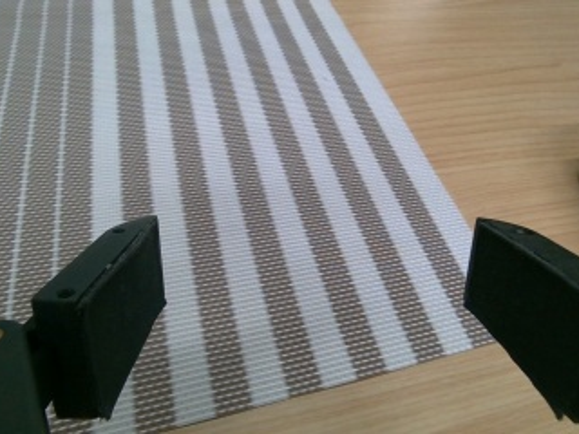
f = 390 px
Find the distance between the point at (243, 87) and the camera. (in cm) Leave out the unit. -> 20.1
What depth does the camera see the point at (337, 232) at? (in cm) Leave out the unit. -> 15.9
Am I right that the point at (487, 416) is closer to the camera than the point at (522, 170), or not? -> yes
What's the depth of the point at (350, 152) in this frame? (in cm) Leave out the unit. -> 18.5
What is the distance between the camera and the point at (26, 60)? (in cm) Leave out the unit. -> 19.0
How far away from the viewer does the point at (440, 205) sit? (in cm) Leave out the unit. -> 17.5
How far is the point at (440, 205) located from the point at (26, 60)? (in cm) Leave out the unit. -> 21.0
